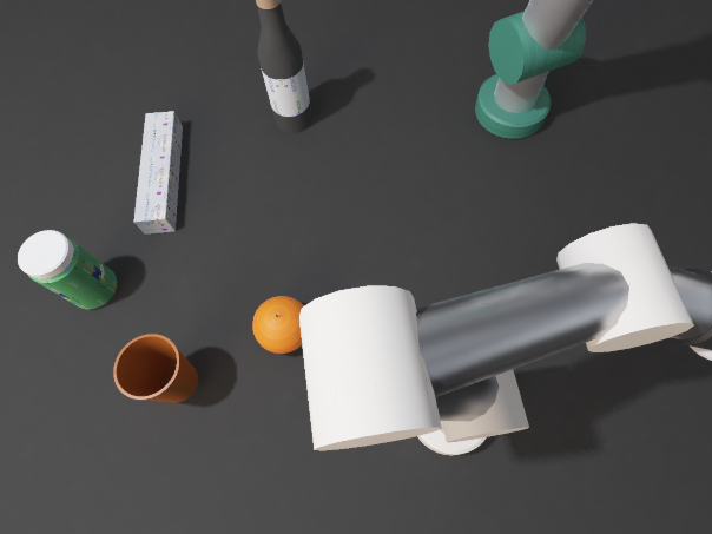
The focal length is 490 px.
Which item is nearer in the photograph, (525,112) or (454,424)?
(454,424)

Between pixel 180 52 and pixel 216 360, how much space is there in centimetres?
55.9

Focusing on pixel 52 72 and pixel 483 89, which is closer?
pixel 483 89

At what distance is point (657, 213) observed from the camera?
0.71 m

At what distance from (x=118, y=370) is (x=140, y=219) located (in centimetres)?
23.1

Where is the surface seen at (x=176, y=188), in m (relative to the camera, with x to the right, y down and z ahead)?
(-0.270, -0.119, 0.740)

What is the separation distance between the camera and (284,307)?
0.60 m

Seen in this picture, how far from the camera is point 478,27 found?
2.836 ft

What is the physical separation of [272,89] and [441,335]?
536 mm

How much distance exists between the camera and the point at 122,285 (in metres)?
0.69

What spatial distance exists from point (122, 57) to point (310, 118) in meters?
0.37

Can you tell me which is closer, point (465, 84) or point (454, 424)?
point (454, 424)

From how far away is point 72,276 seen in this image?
593mm

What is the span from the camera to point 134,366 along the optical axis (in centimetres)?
57.6

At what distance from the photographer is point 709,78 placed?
803mm

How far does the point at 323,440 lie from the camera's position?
257mm

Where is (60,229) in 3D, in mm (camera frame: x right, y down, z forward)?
(-436, -56, 728)
